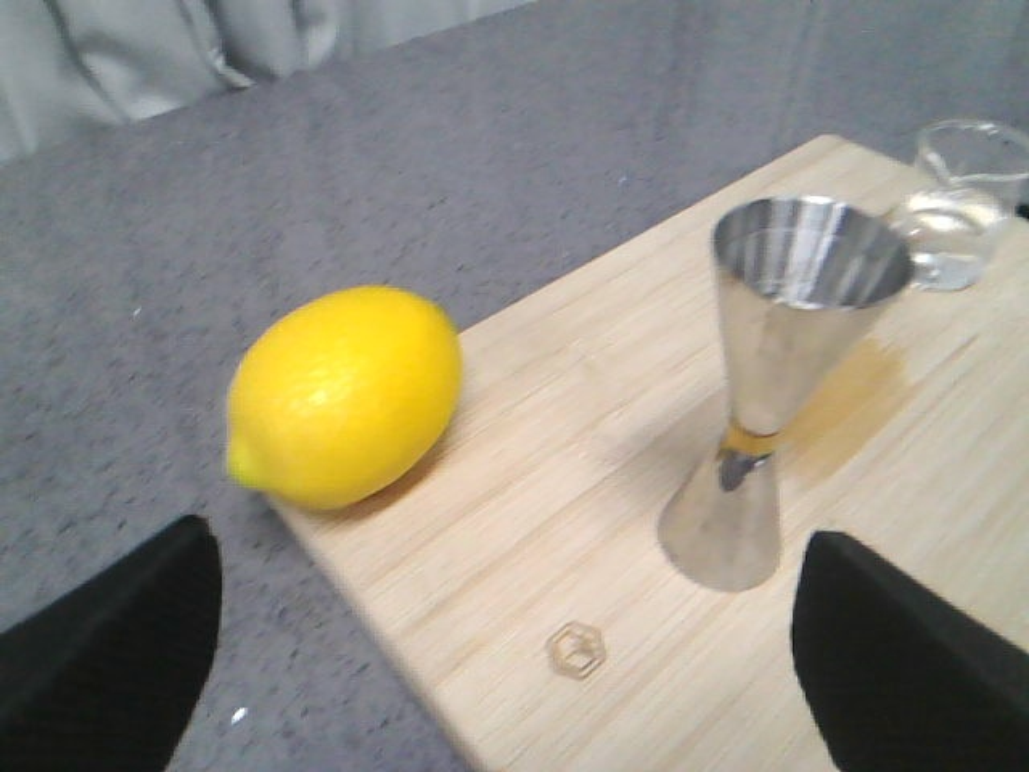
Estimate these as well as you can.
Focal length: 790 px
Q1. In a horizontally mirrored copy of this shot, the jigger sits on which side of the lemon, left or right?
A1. left

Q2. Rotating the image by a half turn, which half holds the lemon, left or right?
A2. right

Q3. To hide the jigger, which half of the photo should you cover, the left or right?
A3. right

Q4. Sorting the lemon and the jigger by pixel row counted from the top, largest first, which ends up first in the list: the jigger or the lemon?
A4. the lemon

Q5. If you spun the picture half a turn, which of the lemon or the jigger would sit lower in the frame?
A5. the jigger

